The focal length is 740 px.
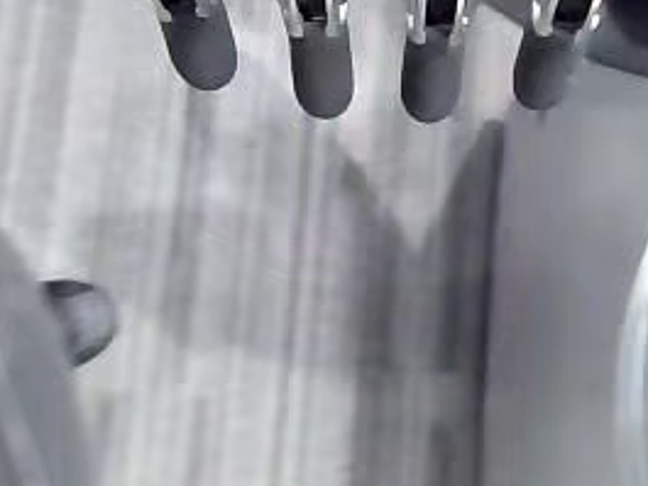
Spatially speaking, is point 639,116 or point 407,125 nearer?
point 639,116

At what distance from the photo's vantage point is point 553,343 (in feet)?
1.927

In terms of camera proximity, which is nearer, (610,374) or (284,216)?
(610,374)

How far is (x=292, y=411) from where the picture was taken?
0.608m

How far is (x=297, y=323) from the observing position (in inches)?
24.30

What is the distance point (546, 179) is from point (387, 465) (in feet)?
0.916

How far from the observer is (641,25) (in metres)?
0.086

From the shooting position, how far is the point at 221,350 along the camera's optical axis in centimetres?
59.6

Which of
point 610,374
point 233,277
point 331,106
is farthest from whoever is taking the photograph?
point 233,277

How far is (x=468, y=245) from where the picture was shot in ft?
2.227

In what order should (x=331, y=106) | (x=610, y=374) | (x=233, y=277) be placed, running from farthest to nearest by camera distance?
(x=233, y=277) > (x=610, y=374) > (x=331, y=106)

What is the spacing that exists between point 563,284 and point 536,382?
0.087 metres

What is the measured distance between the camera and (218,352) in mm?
595

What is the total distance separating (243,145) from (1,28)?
18.3 cm

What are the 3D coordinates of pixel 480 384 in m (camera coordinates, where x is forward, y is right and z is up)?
(0.666, 0.142, -0.129)

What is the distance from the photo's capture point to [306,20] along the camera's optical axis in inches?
5.76

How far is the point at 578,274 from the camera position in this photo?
1.866 feet

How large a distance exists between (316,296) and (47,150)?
0.736ft

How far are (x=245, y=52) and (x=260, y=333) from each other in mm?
231

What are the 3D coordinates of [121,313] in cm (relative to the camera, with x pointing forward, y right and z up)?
(57.7, -14.3, -5.0)

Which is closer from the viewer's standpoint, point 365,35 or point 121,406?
point 121,406

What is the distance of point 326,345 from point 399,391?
3.06 inches

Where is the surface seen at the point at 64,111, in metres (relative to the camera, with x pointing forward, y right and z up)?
(0.579, -0.183, 0.097)
